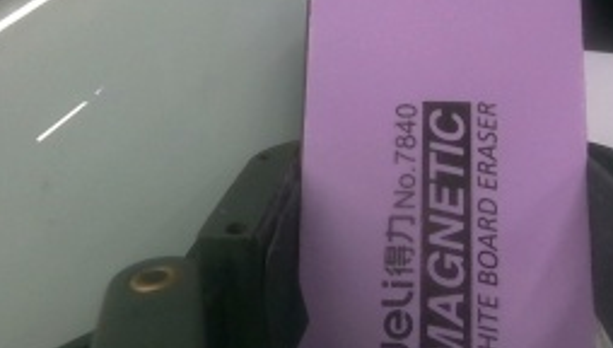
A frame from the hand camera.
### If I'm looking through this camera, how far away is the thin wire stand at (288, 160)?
There isn't a thin wire stand in this view.

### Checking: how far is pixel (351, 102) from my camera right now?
3.2 inches

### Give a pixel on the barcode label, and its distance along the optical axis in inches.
I can't spot any barcode label.

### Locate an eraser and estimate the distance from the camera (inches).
(442, 209), 3.1 inches

